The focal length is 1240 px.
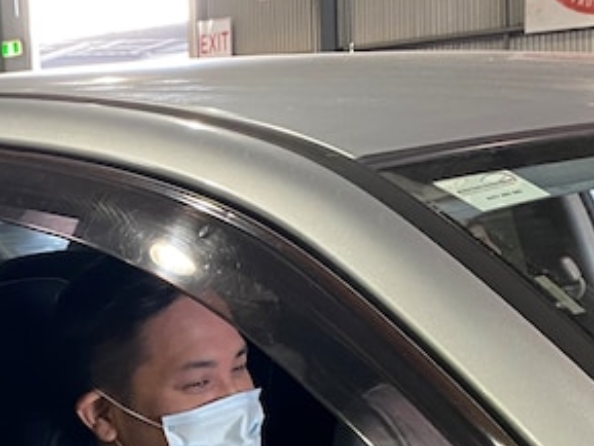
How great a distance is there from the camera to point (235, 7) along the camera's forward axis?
11.8m

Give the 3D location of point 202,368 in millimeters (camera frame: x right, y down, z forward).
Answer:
(-121, 188, 1595)

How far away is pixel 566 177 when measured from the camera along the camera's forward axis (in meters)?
1.27

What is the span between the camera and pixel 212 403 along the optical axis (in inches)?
63.0

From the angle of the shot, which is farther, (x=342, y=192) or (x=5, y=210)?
(x=5, y=210)

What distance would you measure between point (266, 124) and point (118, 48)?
12066 mm

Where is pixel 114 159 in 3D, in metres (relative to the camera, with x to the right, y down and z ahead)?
(-0.18, -0.06, 1.22)

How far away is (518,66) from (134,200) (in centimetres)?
61

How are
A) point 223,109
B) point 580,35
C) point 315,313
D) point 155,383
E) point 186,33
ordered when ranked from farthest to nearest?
point 186,33
point 580,35
point 155,383
point 223,109
point 315,313

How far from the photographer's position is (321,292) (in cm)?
102

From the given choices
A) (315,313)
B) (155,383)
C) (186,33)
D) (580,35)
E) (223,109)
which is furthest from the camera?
(186,33)

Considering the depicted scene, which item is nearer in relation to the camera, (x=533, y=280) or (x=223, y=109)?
(x=533, y=280)

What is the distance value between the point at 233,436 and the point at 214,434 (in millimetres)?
27

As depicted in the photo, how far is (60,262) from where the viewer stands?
6.53ft

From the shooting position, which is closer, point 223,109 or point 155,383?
point 223,109

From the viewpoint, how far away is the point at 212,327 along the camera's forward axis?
1567 mm

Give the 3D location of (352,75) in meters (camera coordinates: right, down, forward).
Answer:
(0.06, -0.17, 1.46)

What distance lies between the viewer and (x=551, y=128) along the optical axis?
50.5 inches

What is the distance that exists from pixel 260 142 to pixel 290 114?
0.11 metres

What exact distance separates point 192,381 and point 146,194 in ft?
1.61

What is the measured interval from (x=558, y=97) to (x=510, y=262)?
14.4 inches

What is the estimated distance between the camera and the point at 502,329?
963 millimetres

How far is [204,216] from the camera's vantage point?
1109mm
